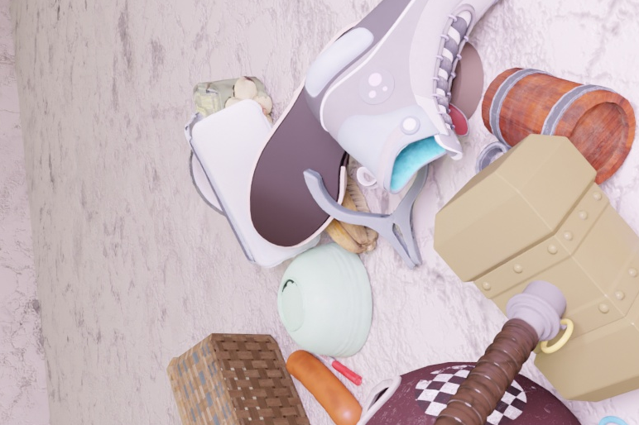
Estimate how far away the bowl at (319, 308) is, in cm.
96.3
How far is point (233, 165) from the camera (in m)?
0.915
